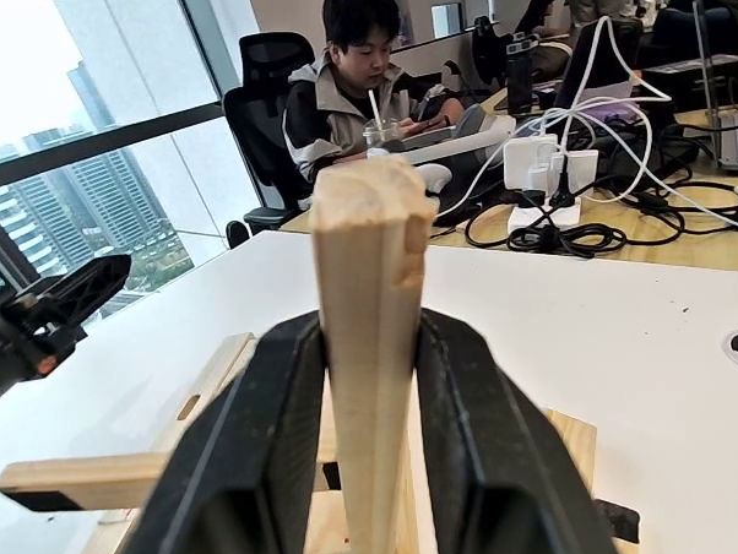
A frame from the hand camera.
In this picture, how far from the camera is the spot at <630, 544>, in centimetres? 19.8cm
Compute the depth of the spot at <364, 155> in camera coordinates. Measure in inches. 44.9in
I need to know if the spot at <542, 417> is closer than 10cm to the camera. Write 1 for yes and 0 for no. 1
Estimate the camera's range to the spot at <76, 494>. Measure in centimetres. 16.4cm
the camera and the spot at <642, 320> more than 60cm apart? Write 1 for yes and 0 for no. 0
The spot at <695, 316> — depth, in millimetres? 339mm
